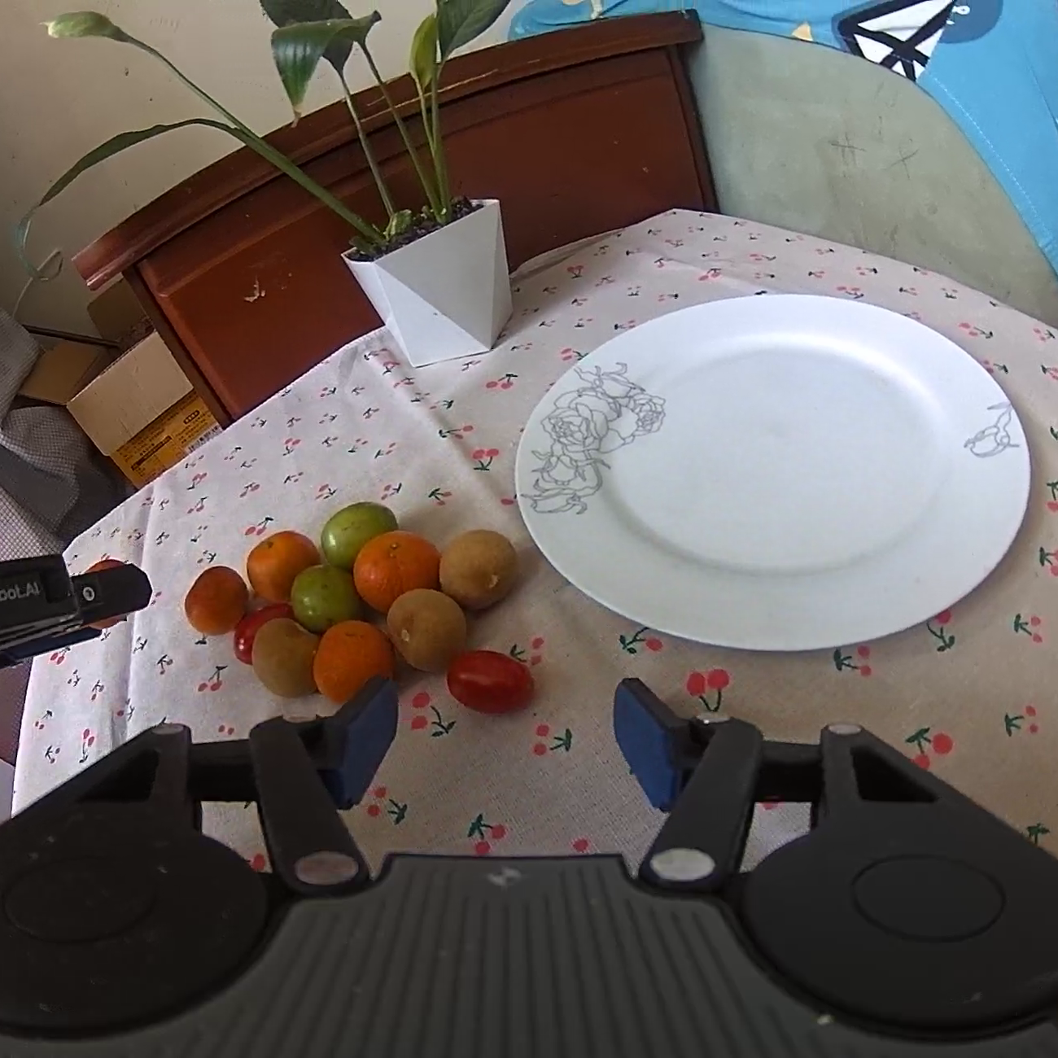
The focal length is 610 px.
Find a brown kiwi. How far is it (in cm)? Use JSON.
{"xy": [427, 626], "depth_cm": 19.4}
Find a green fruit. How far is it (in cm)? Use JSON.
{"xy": [359, 523], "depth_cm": 23.5}
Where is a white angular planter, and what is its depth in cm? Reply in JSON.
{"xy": [440, 291], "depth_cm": 33.0}
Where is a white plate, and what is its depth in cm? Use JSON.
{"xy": [784, 472], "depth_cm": 20.6}
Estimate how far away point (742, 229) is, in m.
0.378
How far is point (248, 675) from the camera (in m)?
0.232
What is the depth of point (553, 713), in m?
0.179
